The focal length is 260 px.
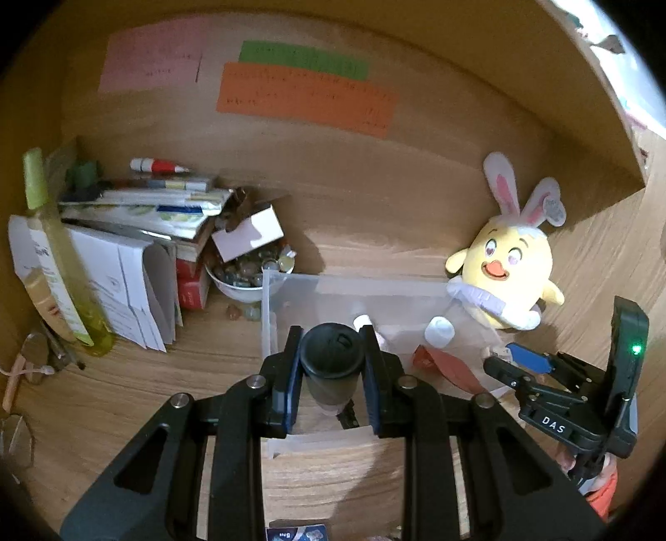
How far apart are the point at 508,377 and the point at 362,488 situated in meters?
0.158

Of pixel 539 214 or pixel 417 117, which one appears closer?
pixel 417 117

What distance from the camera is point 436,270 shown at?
44.5 cm

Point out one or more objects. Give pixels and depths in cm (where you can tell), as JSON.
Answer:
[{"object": "black cap", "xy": [330, 348], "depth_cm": 10.2}, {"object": "clear plastic bin", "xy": [354, 283]}, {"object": "tall yellow-green bottle", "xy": [54, 249]}]

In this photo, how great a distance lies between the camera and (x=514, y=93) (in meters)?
0.222

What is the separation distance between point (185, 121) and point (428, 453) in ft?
1.118

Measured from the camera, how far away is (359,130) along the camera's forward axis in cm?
27.6

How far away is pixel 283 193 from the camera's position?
12.18 inches

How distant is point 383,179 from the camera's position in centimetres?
32.3

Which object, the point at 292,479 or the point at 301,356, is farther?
the point at 292,479

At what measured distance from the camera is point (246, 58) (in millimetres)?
196

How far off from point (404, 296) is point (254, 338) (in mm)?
183

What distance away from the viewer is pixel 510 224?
31.3 centimetres

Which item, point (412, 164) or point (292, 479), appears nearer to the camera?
point (292, 479)

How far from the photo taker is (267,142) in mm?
266

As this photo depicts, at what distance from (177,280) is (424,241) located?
0.360 metres

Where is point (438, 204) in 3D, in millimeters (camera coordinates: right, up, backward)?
(162, 100, -361)

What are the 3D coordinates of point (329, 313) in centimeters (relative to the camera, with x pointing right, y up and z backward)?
(-0.4, -5.2, -29.5)
